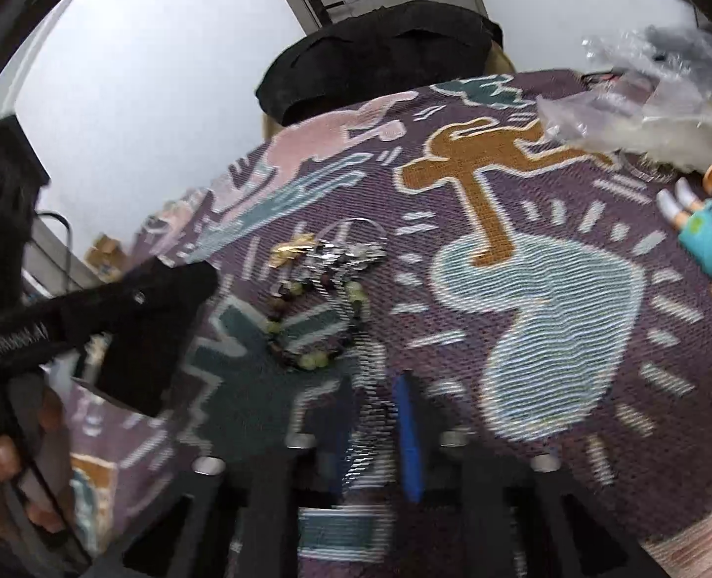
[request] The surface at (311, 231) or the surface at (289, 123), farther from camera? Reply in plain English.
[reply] In terms of distance to the camera, between the surface at (311, 231) and the surface at (289, 123) the larger belongs to the surface at (289, 123).
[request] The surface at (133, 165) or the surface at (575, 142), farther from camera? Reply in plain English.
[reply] In terms of distance to the camera, between the surface at (133, 165) and the surface at (575, 142) the larger belongs to the surface at (133, 165).
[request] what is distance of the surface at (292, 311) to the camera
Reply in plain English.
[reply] From the lens, the surface at (292, 311) is about 7.3 inches away.
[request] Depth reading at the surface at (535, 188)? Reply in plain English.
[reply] Seen from the camera, the surface at (535, 188) lies at a depth of 6.5 inches.
